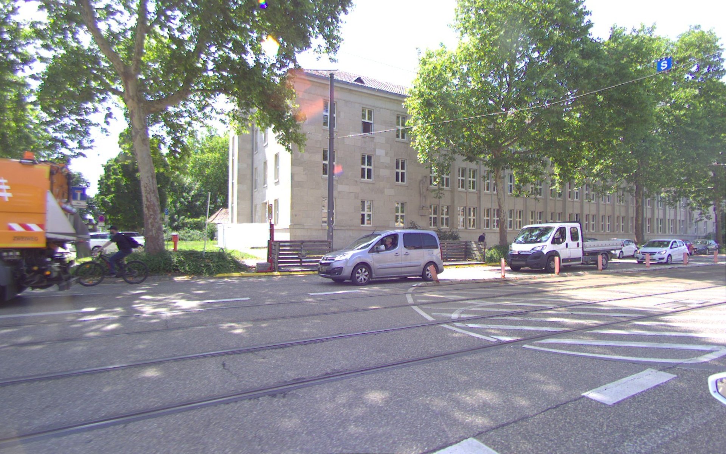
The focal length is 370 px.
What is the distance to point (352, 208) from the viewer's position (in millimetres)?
28896

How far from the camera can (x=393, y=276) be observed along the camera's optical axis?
13654mm

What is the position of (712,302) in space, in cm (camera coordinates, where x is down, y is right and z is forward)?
(158, 790, 847)

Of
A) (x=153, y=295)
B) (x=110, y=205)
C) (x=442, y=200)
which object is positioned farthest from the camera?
(x=110, y=205)

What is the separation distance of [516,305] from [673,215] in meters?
63.6

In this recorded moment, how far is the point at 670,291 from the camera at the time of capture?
1034 cm

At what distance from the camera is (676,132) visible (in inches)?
1008

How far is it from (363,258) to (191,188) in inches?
2176

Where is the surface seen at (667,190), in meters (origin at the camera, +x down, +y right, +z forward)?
(-4.77, 37.95, 46.74)

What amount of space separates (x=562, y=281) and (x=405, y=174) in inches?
799

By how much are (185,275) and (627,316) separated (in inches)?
518

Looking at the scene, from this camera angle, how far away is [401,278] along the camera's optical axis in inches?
511

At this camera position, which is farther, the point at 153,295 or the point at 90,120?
the point at 90,120

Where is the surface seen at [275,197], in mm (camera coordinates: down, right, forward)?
(-2502, -7291, 30105)

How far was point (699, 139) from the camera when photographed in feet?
87.4

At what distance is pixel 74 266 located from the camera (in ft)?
28.3

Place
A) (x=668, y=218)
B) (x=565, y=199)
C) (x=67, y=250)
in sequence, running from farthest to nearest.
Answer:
(x=668, y=218) → (x=565, y=199) → (x=67, y=250)

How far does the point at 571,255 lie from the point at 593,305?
10.2 m

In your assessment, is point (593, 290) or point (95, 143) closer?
point (593, 290)

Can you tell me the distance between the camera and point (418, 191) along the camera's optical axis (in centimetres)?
3196

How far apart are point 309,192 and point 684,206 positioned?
160 feet

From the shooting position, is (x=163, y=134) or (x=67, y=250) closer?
(x=67, y=250)

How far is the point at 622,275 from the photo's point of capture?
14191 mm
